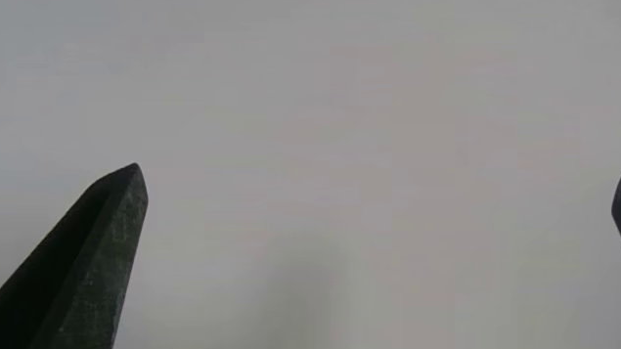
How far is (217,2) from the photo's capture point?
31.7 centimetres

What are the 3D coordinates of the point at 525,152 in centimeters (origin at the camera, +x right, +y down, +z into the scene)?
(9.3, -0.9, 27.0)

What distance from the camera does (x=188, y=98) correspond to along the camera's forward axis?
299mm

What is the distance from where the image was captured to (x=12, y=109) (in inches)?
12.16

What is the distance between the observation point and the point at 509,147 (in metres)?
0.272

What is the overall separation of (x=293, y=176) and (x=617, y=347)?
0.149 metres

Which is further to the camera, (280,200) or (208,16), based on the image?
(208,16)

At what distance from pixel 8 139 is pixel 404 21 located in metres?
0.195

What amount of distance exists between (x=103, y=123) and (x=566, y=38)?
0.217m

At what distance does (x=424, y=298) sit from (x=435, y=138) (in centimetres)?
7.1

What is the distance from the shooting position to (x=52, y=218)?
0.286 m

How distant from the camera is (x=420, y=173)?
0.272 metres

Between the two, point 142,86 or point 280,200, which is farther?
point 142,86

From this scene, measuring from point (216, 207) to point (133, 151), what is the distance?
0.163 feet

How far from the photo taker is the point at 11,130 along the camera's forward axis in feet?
0.999

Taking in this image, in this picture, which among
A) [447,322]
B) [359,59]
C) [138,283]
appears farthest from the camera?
[359,59]

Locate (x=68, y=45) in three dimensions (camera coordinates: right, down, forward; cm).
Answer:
(-11.9, -6.3, 31.8)

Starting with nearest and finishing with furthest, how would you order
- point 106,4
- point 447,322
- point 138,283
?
point 447,322 < point 138,283 < point 106,4

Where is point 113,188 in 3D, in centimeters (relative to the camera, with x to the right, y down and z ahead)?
(-3.5, 0.3, 11.3)

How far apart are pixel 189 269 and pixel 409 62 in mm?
136

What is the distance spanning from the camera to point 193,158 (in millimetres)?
288

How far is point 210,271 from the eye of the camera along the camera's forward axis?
0.879ft

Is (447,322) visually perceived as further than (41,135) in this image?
No
